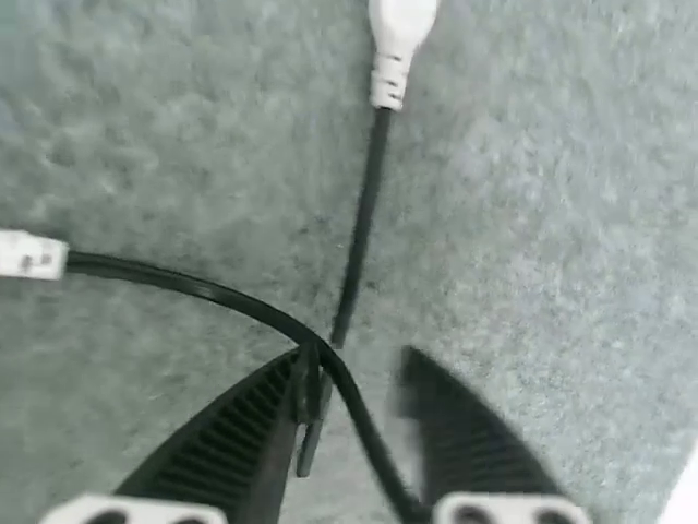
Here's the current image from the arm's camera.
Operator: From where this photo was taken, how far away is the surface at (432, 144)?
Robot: Approx. 0.165 metres.
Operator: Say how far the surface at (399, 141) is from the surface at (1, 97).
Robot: Approx. 0.105 metres.
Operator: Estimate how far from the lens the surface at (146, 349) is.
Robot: Approx. 0.138 metres.
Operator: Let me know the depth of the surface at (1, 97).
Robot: Approx. 0.109 metres.
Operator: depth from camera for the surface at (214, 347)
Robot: Approx. 0.147 metres.
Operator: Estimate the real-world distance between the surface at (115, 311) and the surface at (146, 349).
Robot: Approx. 0.014 metres.
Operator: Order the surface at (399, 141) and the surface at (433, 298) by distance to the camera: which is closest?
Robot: The surface at (399, 141).
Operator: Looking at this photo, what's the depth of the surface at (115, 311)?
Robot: Approx. 0.132 metres.
